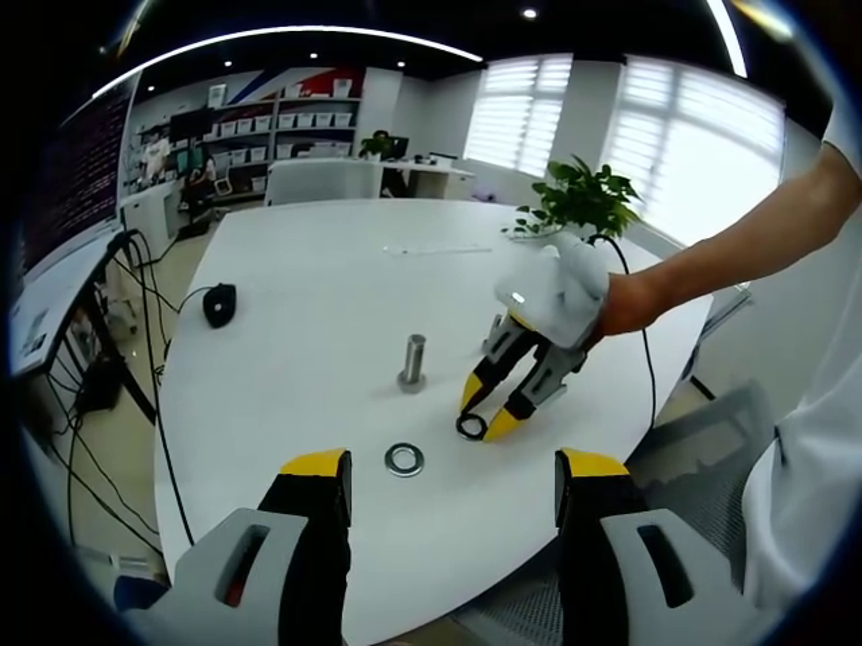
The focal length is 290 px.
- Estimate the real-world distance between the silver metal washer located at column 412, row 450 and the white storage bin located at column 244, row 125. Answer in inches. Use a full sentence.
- Taking depth into account, the silver metal washer located at column 412, row 450 and the white storage bin located at column 244, row 125 are 171.1 inches apart.
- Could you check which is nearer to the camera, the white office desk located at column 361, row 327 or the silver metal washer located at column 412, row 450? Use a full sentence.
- From the camera's viewpoint, the closer of the white office desk located at column 361, row 327 and the silver metal washer located at column 412, row 450 is the silver metal washer.
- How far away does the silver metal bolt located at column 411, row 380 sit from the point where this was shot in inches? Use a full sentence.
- Measured from the camera, the silver metal bolt located at column 411, row 380 is 12.3 inches away.
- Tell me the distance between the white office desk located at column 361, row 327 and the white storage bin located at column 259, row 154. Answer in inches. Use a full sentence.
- Going straight from the white office desk located at column 361, row 327 to the white storage bin located at column 259, row 154 covers 159.9 inches.
